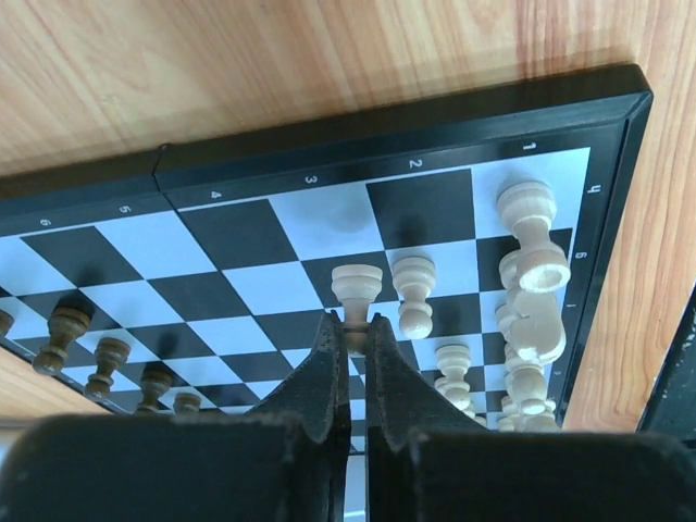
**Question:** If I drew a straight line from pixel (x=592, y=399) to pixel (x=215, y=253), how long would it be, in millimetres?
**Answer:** It's about 259 mm.

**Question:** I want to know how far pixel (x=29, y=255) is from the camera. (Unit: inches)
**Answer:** Looks like 7.1 in.

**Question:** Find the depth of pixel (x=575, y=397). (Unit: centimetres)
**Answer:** About 29.7 cm.

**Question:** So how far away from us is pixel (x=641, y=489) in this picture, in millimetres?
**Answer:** Estimated at 31 mm.

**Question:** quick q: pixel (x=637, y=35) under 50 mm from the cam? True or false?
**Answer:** False.

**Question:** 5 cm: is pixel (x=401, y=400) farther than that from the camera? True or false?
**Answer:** True.

